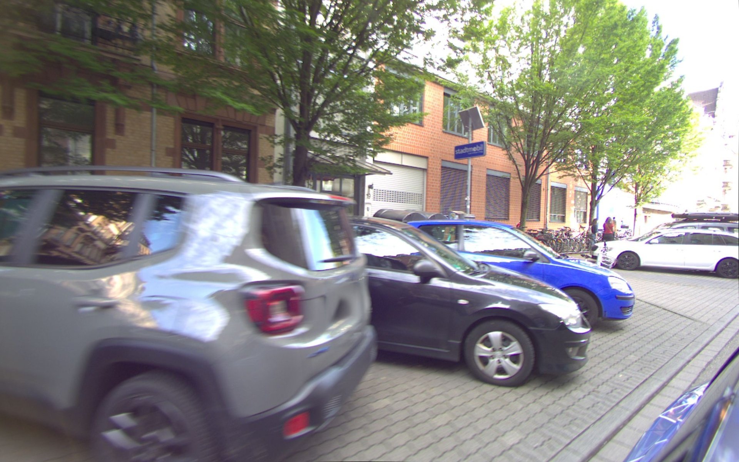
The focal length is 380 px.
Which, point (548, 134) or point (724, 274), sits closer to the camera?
point (724, 274)

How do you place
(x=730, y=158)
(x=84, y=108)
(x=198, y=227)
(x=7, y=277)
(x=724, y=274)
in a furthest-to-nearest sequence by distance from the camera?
(x=730, y=158), (x=724, y=274), (x=84, y=108), (x=7, y=277), (x=198, y=227)

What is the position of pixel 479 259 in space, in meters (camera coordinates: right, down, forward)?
(1.48, 0.41, 4.95)

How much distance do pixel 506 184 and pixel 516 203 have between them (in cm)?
134

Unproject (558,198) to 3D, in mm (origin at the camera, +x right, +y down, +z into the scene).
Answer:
(12677, -1780, 24996)

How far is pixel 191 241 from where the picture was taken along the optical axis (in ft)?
6.17

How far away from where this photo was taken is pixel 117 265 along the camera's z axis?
1953 mm

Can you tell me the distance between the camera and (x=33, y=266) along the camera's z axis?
6.90 feet

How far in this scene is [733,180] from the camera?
62.9 m

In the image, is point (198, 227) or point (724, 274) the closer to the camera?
point (198, 227)

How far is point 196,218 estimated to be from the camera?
6.26 ft

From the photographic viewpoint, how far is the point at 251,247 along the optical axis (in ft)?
5.99

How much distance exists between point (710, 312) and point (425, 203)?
10926mm

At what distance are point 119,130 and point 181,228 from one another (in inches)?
366

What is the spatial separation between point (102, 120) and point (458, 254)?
8.91 metres

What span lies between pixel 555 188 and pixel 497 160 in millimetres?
7806

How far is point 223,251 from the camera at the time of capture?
6.03 feet

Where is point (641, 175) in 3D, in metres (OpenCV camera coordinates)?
(16.34, -2.88, 22.51)

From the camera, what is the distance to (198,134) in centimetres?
1296

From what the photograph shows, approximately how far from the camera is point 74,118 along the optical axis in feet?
36.3

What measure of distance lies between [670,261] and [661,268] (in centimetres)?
101

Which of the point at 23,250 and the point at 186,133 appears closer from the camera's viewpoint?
the point at 23,250

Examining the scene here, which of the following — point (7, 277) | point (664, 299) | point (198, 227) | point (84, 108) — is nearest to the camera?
point (198, 227)
